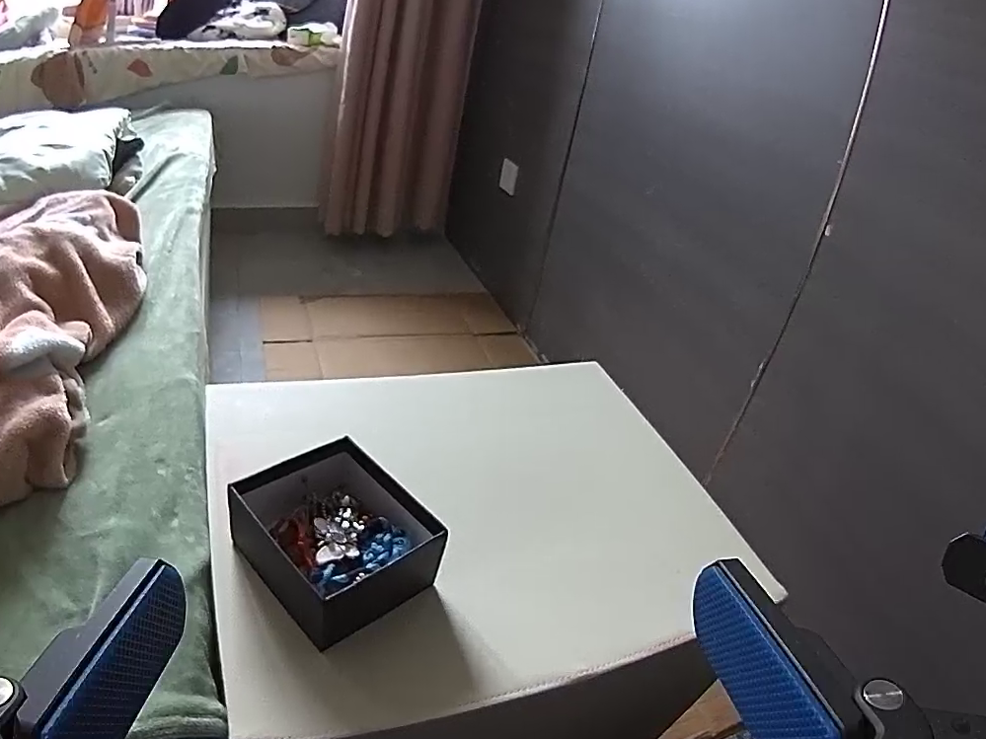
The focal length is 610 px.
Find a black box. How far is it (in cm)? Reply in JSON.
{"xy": [313, 468], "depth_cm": 43.6}
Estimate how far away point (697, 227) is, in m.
0.968
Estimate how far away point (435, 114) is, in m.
1.787
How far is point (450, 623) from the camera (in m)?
0.394
